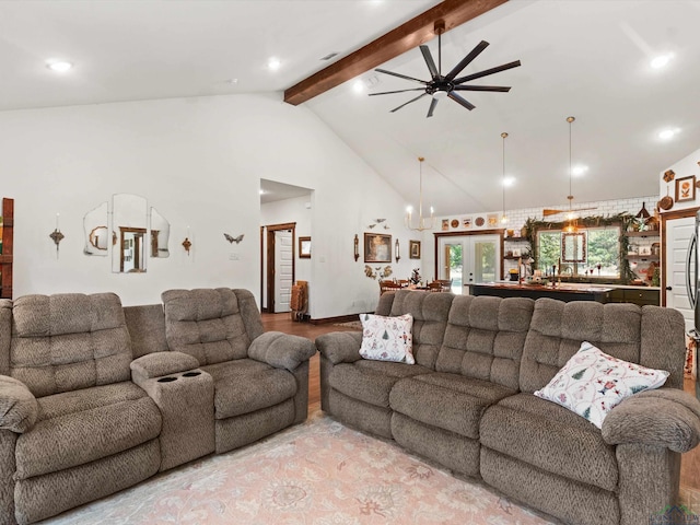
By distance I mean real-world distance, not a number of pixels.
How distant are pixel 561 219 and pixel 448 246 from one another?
2606mm

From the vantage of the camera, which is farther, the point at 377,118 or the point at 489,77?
the point at 377,118

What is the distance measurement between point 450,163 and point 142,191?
5202 millimetres

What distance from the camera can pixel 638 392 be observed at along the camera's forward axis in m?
1.96

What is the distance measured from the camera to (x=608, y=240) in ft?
25.0

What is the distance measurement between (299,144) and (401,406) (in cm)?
545

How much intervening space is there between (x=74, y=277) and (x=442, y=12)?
496 centimetres

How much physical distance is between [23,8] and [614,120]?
6.33 meters

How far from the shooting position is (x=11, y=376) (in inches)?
92.0

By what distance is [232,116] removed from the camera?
5984 mm

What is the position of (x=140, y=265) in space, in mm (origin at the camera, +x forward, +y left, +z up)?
(5172, 2670, -35)

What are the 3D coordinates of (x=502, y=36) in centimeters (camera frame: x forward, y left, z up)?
(457, -172, 255)

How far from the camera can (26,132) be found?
427 centimetres

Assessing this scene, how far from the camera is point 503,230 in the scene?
8.88m

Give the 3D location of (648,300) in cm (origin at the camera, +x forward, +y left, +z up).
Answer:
(645, -474, -60)

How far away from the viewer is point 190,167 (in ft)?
18.3

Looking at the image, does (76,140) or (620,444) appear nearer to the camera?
(620,444)

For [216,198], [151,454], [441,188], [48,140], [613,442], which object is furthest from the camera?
[441,188]

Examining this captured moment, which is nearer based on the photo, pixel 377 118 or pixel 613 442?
pixel 613 442

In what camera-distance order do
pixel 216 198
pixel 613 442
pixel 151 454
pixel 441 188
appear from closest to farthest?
pixel 613 442
pixel 151 454
pixel 216 198
pixel 441 188

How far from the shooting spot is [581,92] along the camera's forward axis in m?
5.14

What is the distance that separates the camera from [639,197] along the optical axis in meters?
7.16

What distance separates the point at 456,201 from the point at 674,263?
4.13 meters
